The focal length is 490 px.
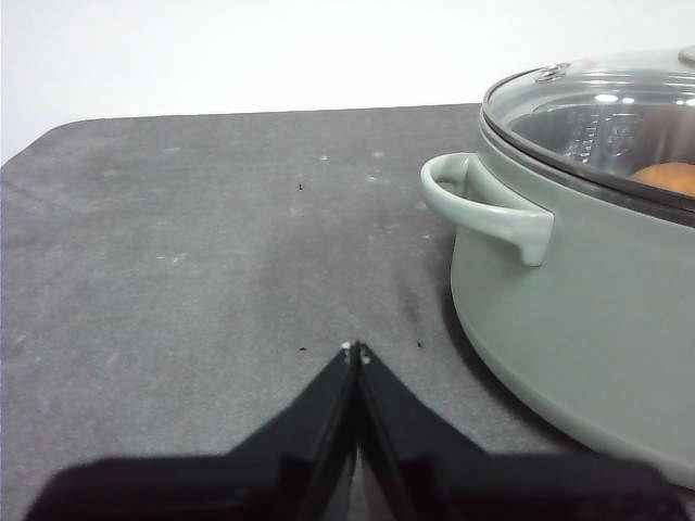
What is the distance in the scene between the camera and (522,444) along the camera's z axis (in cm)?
24.8

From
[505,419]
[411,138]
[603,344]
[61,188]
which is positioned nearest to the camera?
[603,344]

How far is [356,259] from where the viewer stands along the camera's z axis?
39.3 centimetres

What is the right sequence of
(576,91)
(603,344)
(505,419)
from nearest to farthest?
(603,344) < (505,419) < (576,91)

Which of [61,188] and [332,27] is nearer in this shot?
[61,188]

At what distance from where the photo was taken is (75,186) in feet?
1.719

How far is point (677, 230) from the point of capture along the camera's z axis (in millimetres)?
160

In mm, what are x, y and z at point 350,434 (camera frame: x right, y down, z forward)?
(-1, 39, 111)

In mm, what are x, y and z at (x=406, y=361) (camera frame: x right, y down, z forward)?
(31, 61, 297)

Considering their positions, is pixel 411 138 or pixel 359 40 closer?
pixel 411 138

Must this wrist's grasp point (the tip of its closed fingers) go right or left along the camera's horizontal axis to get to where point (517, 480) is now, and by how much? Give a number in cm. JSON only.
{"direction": "right", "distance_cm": 1.7}

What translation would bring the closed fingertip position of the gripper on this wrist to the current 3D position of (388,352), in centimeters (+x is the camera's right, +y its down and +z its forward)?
(2.0, 2.9, 17.1)

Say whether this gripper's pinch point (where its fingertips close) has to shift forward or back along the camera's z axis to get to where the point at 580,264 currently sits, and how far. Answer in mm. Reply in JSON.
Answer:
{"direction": "forward", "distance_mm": 58}

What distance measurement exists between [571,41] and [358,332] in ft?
2.119

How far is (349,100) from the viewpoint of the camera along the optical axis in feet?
2.468

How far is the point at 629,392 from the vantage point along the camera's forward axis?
0.629 ft

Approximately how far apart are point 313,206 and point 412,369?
0.749 feet

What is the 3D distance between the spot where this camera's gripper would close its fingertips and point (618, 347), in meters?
0.115

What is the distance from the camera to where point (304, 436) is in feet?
0.276

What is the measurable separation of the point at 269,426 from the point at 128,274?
1.095 feet

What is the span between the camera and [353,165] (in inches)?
21.96

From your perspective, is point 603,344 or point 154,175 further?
point 154,175

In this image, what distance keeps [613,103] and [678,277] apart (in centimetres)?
19.2

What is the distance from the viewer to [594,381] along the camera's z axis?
7.95 inches

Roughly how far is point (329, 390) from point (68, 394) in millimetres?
242

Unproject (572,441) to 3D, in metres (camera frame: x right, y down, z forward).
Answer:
(0.109, 0.090, 0.248)

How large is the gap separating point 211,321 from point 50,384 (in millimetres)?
96
